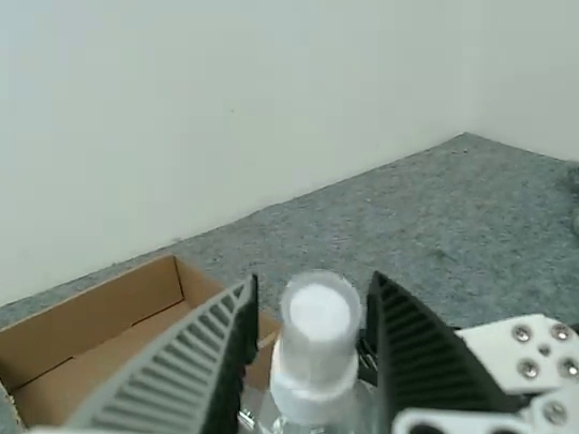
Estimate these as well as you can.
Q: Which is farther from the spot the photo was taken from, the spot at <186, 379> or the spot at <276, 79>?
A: The spot at <276, 79>.
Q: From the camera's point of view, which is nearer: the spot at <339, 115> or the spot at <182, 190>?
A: The spot at <182, 190>.
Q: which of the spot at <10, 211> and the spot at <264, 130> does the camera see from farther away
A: The spot at <264, 130>.
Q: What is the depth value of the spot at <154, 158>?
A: Approx. 56.1 cm.
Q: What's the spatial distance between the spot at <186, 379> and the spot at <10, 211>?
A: Approx. 49.3 cm.
